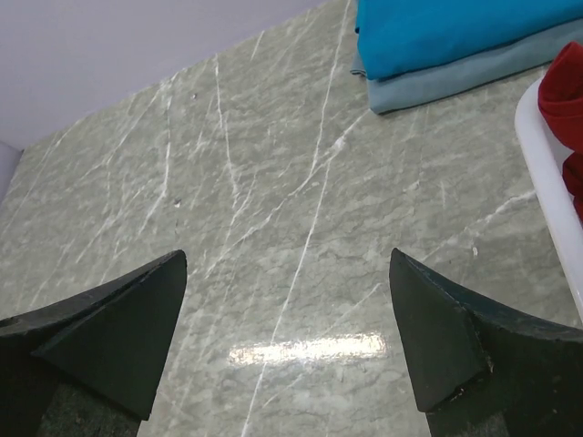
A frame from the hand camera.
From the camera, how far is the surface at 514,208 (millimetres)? 295
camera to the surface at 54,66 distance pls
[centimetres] 63.0
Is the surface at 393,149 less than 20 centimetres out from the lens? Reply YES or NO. NO
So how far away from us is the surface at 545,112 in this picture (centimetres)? 20.7
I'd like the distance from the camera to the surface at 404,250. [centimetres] 32.0
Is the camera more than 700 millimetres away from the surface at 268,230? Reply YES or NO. NO
